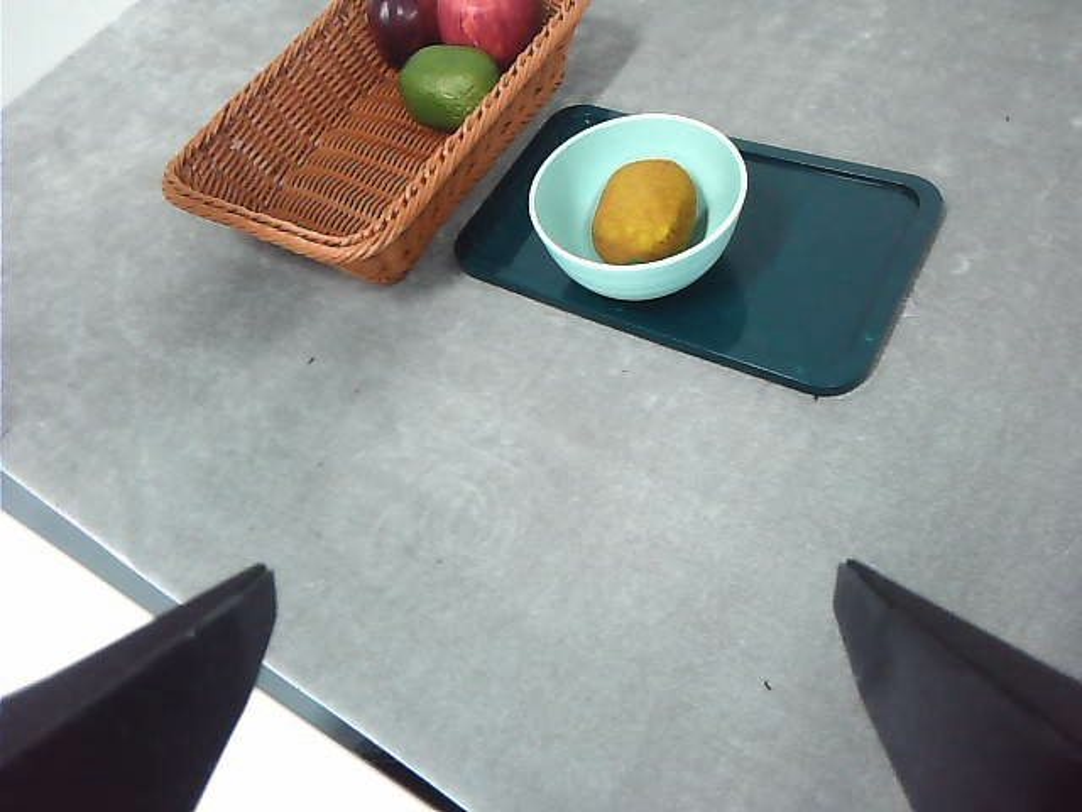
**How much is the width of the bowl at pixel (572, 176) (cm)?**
11.7 cm

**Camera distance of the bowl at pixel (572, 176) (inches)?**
17.8 in

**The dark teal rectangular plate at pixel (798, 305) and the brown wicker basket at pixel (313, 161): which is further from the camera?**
The brown wicker basket

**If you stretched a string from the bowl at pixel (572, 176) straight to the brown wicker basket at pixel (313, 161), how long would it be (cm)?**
22.3 cm

